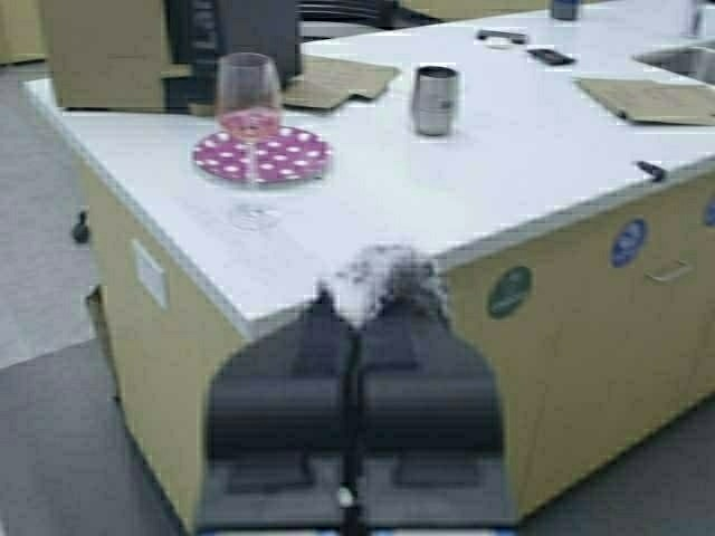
The surface at (111, 468): more than 320cm from the lens or not?
Answer:
no
The surface at (636, 507): more than 89cm from the lens or not?
Answer:
yes
The surface at (677, 270): more than 300cm from the lens or not?
Answer:
no
The surface at (145, 347): more than 76cm from the lens or not?
Answer:
yes
The surface at (639, 216): more than 250cm from the lens or not?
Answer:
no
The surface at (131, 421): more than 300cm from the lens or not?
Answer:
no
Give me the depth of the surface at (578, 415). Answer in cm. Leave out the unit.
Answer:
142
Estimate, in the real 3D scene, the distance from the surface at (111, 468) to the surface at (578, 415). Answer in cm. Leave out the unit.
Answer:
104
